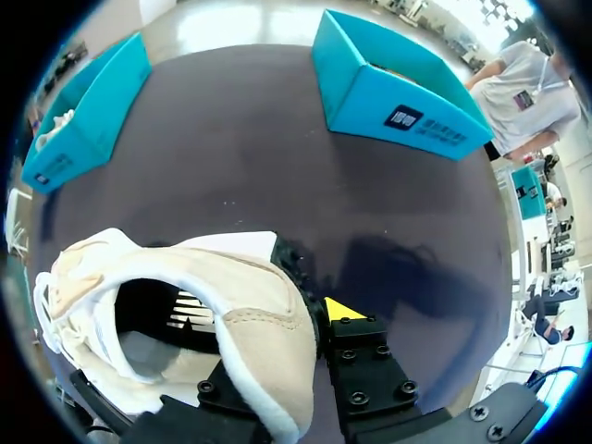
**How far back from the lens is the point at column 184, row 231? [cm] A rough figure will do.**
22

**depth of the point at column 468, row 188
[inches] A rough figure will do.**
14

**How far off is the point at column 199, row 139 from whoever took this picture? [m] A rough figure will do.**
0.24

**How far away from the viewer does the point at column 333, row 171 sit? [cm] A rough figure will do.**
28

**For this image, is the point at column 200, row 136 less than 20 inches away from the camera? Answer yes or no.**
Yes.

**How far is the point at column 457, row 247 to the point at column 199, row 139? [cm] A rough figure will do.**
51

